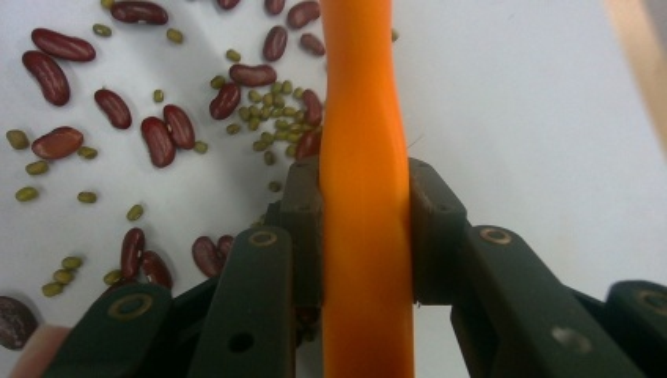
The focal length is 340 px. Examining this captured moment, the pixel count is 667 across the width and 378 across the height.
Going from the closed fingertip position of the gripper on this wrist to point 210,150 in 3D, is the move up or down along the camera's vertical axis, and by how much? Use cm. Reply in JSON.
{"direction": "up", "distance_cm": 2.1}

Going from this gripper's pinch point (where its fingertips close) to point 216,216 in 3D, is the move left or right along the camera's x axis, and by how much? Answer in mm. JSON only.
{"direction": "left", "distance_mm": 51}

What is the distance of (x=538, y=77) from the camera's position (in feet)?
0.67

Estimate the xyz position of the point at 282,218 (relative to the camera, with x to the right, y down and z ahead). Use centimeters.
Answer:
(-1.0, 0.6, 6.5)

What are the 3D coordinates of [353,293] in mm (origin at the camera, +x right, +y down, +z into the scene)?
(4, 21, 69)

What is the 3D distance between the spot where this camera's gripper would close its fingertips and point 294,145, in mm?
42

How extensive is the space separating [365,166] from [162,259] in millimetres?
85

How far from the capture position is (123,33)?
116mm

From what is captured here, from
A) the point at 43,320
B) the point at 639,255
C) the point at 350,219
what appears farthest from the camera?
the point at 639,255

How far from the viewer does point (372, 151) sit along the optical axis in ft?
0.23

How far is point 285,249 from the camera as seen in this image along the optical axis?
0.06 metres

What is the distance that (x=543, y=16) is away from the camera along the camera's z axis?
0.686 feet

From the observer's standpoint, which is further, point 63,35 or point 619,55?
point 619,55

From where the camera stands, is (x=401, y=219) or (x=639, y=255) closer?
(x=401, y=219)

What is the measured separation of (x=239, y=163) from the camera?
12.9 cm

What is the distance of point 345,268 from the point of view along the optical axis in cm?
6.9

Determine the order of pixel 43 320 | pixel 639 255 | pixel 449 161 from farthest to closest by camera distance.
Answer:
1. pixel 639 255
2. pixel 449 161
3. pixel 43 320

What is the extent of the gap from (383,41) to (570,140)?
0.20 m

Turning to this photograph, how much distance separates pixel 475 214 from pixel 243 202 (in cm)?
11.7

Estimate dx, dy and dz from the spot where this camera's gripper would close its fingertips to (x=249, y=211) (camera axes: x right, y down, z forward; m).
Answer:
(-0.040, 0.002, 0.017)

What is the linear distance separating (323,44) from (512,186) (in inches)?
4.98

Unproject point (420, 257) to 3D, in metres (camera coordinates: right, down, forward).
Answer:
(0.018, 0.014, 0.069)

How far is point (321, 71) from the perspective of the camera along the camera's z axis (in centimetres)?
14.5

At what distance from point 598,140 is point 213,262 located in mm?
248

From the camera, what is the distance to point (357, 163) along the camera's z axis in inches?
2.73

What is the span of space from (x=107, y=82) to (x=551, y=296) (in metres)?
0.13

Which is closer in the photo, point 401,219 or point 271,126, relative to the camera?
point 401,219
